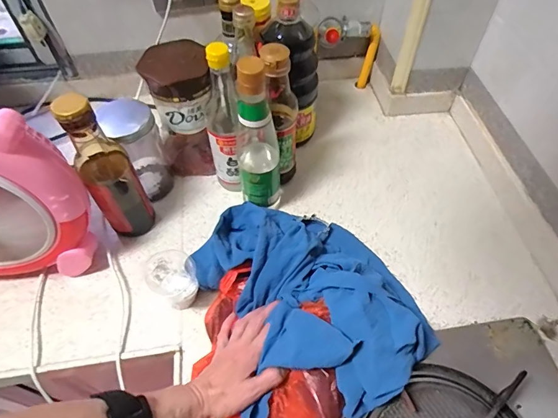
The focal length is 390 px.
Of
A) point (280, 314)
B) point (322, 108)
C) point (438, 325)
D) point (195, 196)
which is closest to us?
point (280, 314)

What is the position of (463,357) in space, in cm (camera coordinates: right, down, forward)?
(24.4, 19.6, 50.3)

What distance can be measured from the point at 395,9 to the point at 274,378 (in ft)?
2.26

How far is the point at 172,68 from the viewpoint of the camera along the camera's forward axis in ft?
1.84

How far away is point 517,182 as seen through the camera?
2.033 feet

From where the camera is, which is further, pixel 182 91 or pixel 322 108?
pixel 322 108

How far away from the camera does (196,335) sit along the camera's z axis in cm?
52.9

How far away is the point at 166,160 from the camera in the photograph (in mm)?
695

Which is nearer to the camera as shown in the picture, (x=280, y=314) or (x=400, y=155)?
(x=280, y=314)

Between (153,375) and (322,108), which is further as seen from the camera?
(322,108)

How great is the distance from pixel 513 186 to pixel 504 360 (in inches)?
11.27

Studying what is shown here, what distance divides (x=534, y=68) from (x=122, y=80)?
73.7 centimetres

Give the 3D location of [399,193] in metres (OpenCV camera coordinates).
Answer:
(0.210, -0.028, 0.669)

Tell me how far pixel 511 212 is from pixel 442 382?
33.3 cm

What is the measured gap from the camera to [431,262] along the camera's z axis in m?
0.59

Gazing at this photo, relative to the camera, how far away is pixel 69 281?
0.58 meters

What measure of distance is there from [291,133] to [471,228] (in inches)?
13.19

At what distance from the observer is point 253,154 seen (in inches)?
23.21

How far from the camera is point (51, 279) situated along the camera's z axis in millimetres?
582

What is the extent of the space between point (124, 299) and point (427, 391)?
41.9 centimetres

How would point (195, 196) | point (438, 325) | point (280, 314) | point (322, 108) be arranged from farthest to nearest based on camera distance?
point (322, 108) → point (195, 196) → point (438, 325) → point (280, 314)

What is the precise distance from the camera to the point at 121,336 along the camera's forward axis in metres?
0.53

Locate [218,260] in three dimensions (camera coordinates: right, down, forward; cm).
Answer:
(-8.1, 6.9, 52.9)
